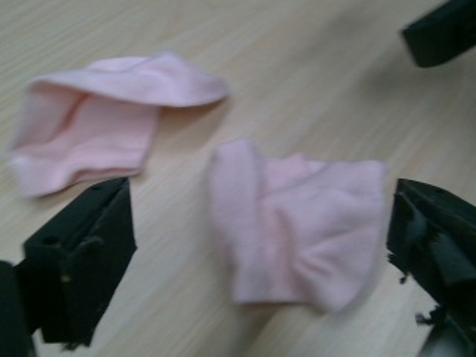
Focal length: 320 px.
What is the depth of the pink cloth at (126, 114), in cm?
18.1
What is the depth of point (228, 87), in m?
0.23
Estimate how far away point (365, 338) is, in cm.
14.6
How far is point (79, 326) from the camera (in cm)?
6.8
